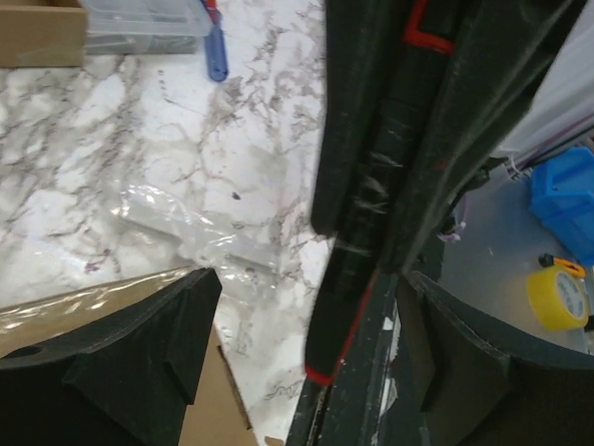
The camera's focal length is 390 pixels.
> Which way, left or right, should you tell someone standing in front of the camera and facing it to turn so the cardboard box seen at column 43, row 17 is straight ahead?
right
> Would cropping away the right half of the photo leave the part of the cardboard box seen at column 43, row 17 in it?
yes
